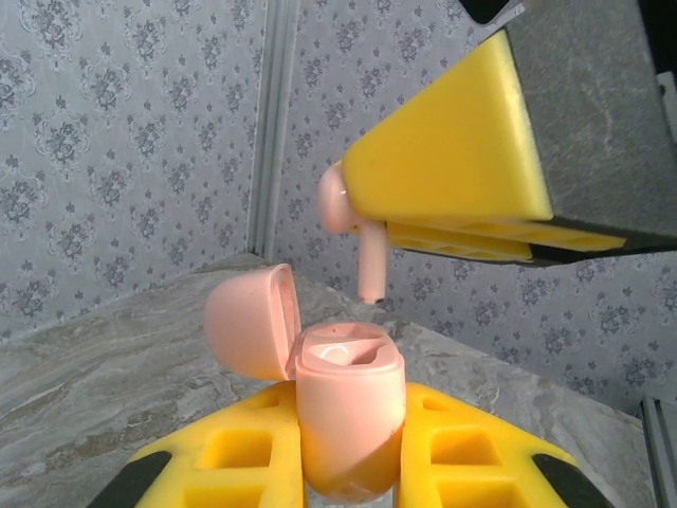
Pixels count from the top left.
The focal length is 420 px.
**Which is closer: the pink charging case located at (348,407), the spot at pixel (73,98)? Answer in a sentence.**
Comparing the pink charging case located at (348,407) and the spot at pixel (73,98), the smaller distance from the camera belongs to the pink charging case located at (348,407).

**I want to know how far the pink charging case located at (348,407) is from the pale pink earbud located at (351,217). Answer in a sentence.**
Measured point to point, the pink charging case located at (348,407) and the pale pink earbud located at (351,217) are 0.034 m apart.

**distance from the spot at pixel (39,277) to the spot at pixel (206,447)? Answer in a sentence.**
In the real scene, the spot at pixel (39,277) and the spot at pixel (206,447) are separated by 0.587 m, point to point.

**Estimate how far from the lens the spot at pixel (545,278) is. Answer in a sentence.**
The estimated depth of the spot at pixel (545,278) from the camera is 0.654 m.

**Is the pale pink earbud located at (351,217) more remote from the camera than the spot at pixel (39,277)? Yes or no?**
No.

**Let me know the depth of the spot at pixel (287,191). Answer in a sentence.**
The distance between the lens and the spot at pixel (287,191) is 0.858 m.

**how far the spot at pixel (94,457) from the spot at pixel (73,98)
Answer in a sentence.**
The direct distance between the spot at pixel (94,457) and the spot at pixel (73,98) works out to 0.404 m.

